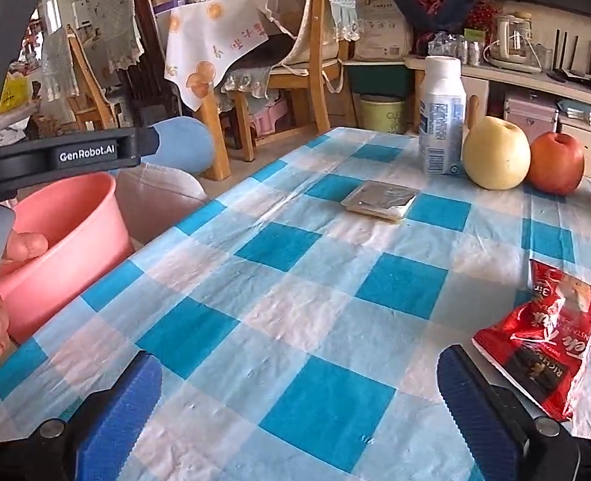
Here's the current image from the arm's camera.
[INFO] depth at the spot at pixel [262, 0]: 112.2 cm
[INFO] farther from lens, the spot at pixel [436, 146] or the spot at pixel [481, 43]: the spot at pixel [481, 43]
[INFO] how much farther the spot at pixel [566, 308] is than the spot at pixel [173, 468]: 2.8 cm
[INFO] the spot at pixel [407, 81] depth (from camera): 136.2 cm
